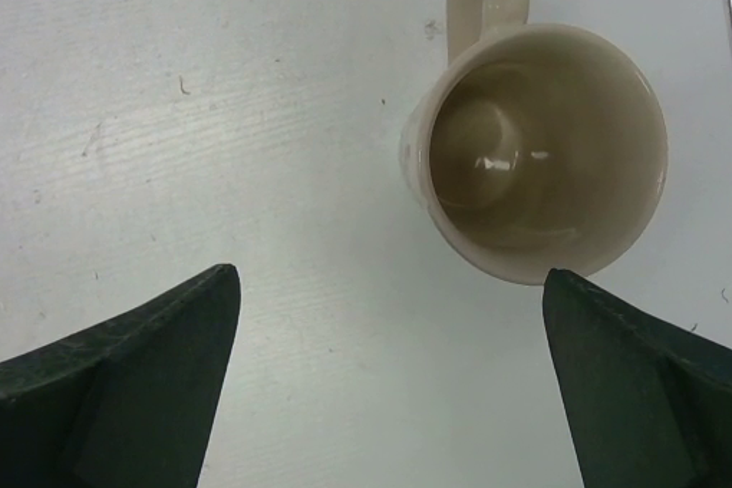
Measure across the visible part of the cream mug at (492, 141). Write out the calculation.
Physical span ≈ 8.5 cm
Opposite edges: (425, 206), (601, 37)
Span in pixels = √((601 - 425)² + (206 - 37)²) = 244 px
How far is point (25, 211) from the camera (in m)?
0.31
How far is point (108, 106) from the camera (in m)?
0.31
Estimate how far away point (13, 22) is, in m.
0.30
